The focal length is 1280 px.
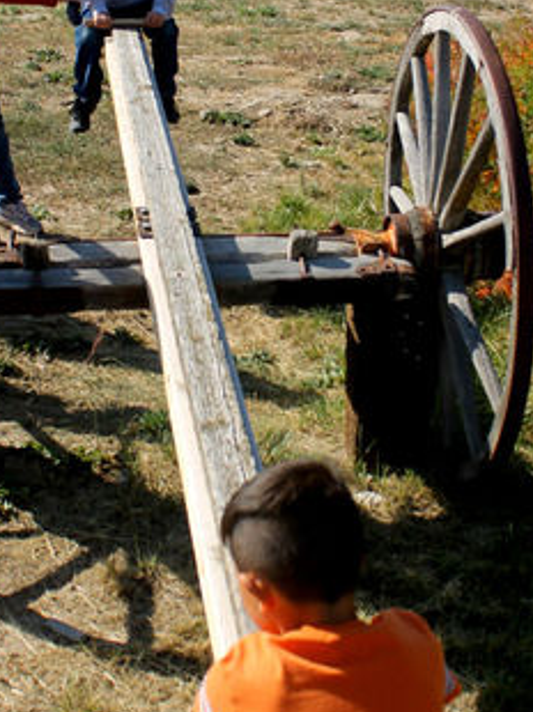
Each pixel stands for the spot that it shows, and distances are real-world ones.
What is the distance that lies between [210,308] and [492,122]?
1.07m

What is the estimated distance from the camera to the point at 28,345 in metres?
5.79

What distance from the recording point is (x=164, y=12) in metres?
7.10

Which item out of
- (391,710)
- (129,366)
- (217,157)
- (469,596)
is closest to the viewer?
(391,710)

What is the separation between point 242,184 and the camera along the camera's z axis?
8.45 meters

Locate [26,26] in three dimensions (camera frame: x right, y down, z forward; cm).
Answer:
(-277, -380, 1471)

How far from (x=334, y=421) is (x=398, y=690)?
3149 mm

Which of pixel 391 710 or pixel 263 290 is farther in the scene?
pixel 263 290

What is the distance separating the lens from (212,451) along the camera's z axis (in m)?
3.09

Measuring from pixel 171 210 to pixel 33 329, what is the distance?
6.05ft

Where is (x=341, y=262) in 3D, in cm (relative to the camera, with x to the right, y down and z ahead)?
(25, -32, 436)

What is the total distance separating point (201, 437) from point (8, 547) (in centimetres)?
134

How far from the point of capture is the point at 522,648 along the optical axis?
11.9 ft

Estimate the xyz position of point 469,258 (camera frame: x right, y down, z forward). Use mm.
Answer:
(689, -331, 4332)

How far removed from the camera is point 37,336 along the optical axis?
5903mm

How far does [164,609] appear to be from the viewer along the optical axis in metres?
3.89

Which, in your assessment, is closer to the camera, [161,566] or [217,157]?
[161,566]

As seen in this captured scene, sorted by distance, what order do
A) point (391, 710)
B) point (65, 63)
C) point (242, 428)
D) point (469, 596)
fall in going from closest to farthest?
point (391, 710) < point (242, 428) < point (469, 596) < point (65, 63)

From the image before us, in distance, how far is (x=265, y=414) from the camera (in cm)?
520

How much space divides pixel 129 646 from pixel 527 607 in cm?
119

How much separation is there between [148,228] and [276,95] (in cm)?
693

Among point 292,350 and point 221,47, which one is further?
point 221,47

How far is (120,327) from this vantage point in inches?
242
